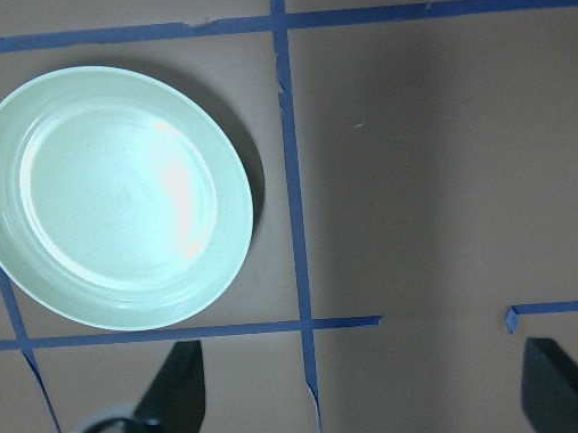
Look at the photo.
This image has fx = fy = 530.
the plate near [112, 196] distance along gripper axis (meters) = 0.24
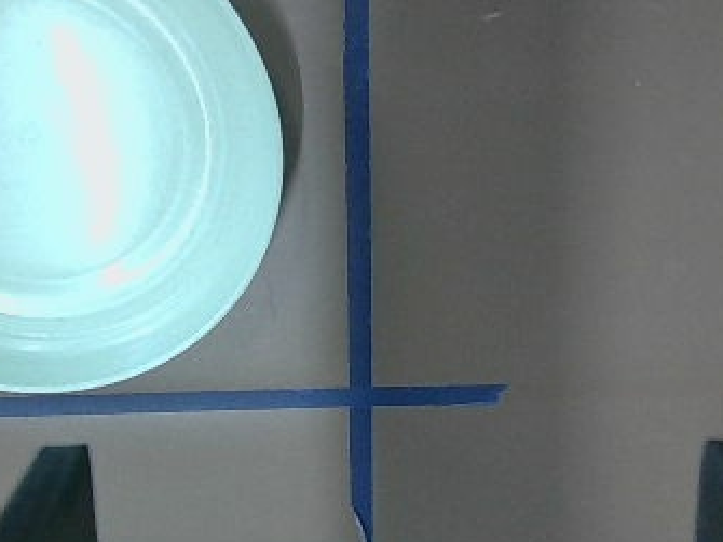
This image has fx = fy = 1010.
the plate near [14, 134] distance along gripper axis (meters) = 0.23
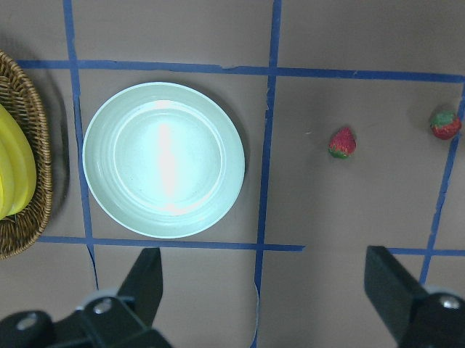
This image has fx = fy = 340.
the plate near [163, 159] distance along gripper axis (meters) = 0.27
